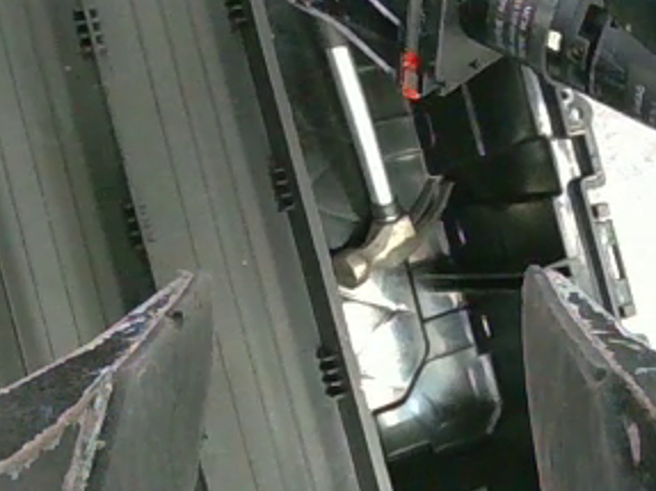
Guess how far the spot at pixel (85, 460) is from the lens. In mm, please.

86 millimetres

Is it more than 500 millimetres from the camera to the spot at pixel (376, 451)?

no

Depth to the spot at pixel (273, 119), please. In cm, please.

31.9 centimetres

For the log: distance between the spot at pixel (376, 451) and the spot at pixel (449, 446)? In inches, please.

7.1 inches

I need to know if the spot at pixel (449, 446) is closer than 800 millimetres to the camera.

yes

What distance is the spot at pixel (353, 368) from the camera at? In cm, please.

31.7 centimetres

